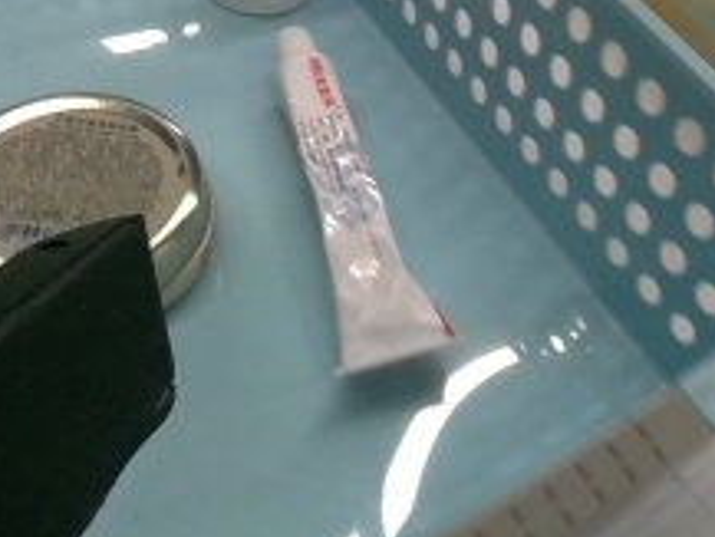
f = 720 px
What's the z-distance of the spot at (77, 199) from the camera?

8.0 in

How much distance separates the camera from the tin at (70, 189)?

8.1 in

Depth reading at the spot at (624, 502)?

4.0 in

State how much farther from the camera the spot at (298, 469) is than the spot at (34, 331).

4.7 in

